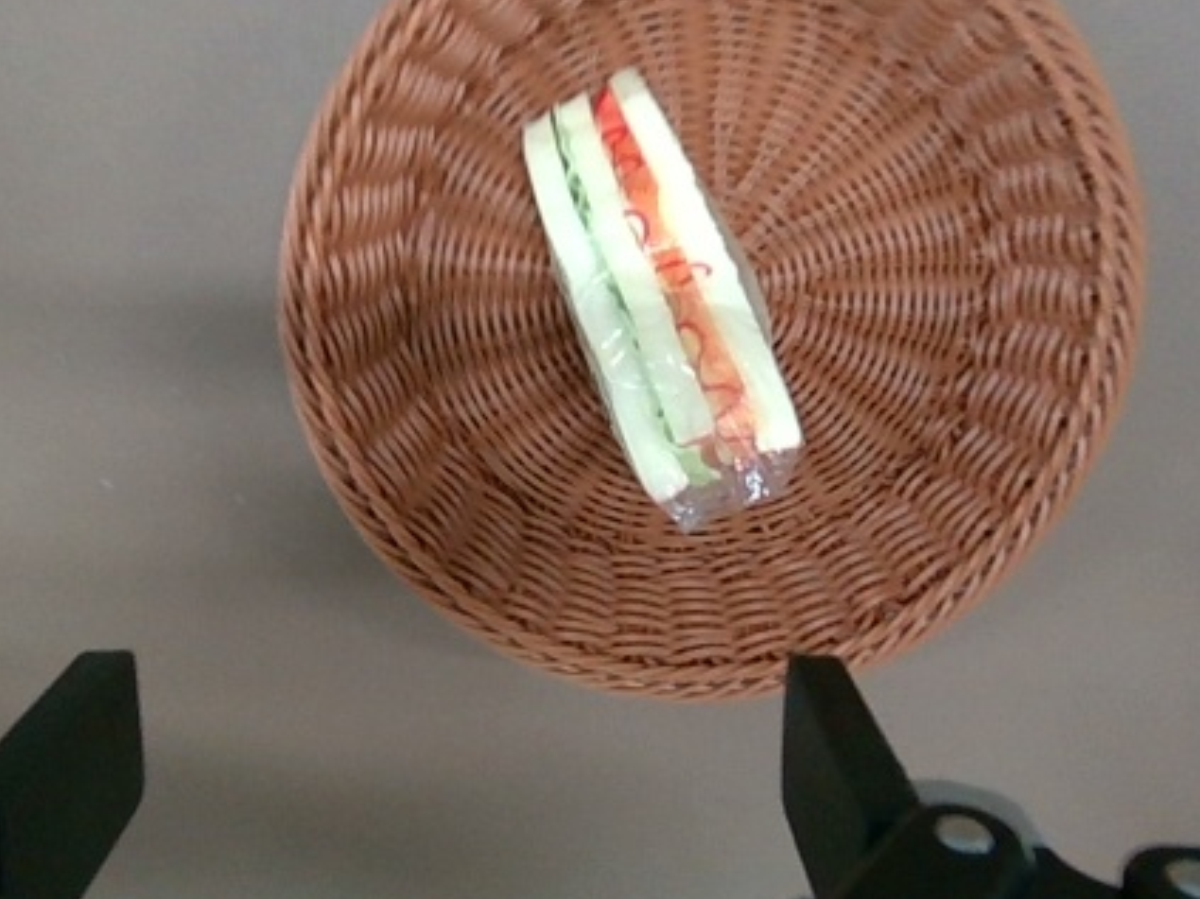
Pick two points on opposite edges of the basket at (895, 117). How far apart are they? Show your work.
Real span ≈ 29.0 cm
Edge pixels: (290, 376), (1129, 167)
Apparent span = √((1129 - 290)² + (376 - 167)²) = 865 px
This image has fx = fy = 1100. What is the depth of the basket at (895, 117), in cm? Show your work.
Distance from the camera = focal length × real span / apparent span = 1100 × 29.0 / 865 = 36.9 cm
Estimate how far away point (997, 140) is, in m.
0.39
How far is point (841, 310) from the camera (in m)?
0.41
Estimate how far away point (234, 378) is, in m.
0.43
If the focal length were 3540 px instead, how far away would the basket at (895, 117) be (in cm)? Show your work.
Distance from the camera = focal length × real span / apparent span = 3540 × 29.0 / 865 = 118.7 cm
